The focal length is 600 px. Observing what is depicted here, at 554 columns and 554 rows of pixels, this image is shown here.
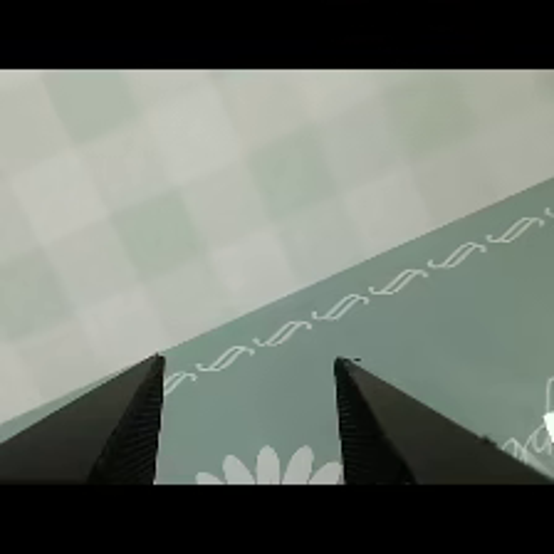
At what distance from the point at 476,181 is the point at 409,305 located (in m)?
0.074

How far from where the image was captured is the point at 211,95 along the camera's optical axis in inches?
11.78

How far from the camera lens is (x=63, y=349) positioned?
31.7cm

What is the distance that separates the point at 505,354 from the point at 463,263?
0.058 m

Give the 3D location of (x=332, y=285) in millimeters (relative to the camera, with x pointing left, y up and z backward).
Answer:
(-40, 1, -318)

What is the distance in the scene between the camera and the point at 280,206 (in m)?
0.310

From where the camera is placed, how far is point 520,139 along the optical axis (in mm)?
312

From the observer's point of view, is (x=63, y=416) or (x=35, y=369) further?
(x=35, y=369)

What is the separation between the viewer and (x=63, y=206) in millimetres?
304

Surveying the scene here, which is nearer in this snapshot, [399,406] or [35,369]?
[399,406]

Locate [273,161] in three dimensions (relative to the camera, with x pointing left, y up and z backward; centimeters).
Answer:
(-0.8, 6.4, -30.6)

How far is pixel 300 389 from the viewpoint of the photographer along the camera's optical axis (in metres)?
0.326

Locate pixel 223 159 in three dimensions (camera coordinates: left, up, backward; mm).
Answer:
(17, 65, -304)

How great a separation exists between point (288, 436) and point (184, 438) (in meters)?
0.057

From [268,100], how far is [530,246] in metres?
0.160

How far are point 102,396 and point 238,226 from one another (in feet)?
0.718

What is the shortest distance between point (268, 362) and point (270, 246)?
0.208 ft

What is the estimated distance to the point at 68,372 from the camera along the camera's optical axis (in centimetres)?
31.9

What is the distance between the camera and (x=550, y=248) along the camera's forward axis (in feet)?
1.053

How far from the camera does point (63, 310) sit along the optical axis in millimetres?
313

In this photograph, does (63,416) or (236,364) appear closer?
(63,416)
